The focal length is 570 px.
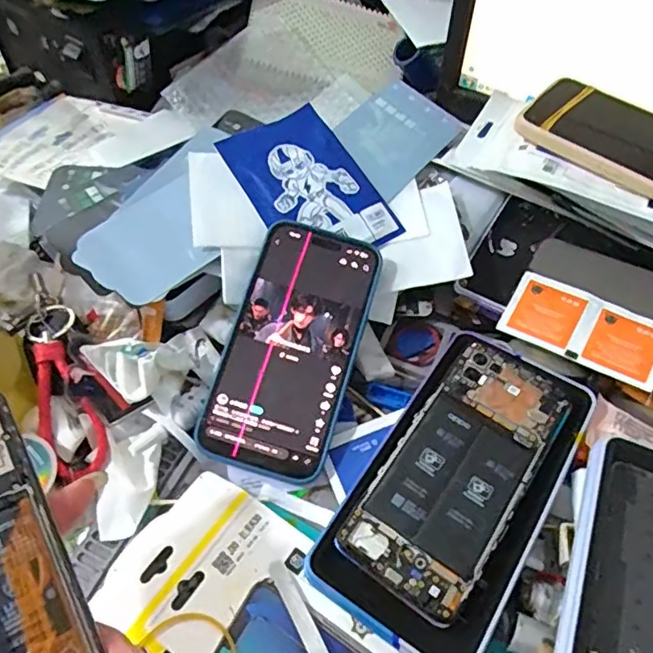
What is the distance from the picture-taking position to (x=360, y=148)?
17.38 inches

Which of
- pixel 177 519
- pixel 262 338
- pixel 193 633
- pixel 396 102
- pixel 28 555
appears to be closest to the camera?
pixel 28 555

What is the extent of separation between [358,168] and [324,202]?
4.5 cm

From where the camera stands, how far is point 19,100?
0.582m

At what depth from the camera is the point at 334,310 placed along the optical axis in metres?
0.372

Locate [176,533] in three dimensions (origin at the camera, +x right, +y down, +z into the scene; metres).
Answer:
(-0.085, 0.116, 0.318)

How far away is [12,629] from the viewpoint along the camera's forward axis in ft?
0.669

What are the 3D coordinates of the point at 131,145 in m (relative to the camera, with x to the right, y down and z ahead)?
(-0.153, -0.142, 0.442)

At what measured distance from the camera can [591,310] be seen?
1.238 feet

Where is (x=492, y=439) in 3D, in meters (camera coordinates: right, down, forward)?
(0.096, 0.065, 0.327)

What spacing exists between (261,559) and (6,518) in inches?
5.40

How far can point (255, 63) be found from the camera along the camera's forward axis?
0.471 m

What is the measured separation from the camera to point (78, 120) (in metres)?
0.476

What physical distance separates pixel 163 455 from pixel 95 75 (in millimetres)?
348

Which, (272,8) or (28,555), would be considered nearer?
(28,555)

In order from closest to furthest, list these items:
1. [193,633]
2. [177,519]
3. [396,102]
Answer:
1. [193,633]
2. [177,519]
3. [396,102]

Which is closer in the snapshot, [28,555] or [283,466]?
[28,555]

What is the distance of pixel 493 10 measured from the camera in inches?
18.19

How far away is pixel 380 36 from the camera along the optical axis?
51.5cm

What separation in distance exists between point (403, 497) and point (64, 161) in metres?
0.350

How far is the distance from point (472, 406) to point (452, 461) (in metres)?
0.040

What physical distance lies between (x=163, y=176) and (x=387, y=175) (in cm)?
16.8

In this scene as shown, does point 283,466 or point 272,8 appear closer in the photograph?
point 283,466
